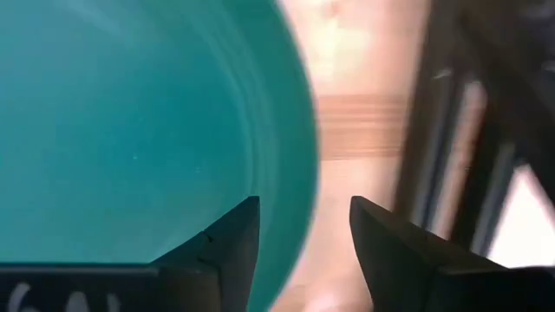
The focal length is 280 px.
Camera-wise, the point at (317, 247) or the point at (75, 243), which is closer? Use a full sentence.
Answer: Of the point at (317, 247) and the point at (75, 243), the one in front from the camera's view is the point at (75, 243).
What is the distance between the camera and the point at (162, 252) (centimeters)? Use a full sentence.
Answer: The point at (162, 252) is at a depth of 15.6 centimetres.
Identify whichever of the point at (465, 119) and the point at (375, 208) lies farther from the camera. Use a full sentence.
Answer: When the point at (465, 119) and the point at (375, 208) are compared by camera distance, the farther is the point at (465, 119).
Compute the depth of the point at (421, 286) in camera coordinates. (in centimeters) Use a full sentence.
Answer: Looking through the camera, the point at (421, 286) is about 6.2 centimetres away.
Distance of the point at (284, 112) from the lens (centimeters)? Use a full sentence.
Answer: In this image, the depth of the point at (284, 112) is roughly 14.5 centimetres.
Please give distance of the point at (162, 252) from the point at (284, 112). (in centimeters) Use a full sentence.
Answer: The Euclidean distance from the point at (162, 252) to the point at (284, 112) measures 10.2 centimetres.
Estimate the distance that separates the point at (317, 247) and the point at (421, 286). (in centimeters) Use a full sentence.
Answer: The point at (421, 286) lies at a distance from the point at (317, 247) of about 12.9 centimetres.
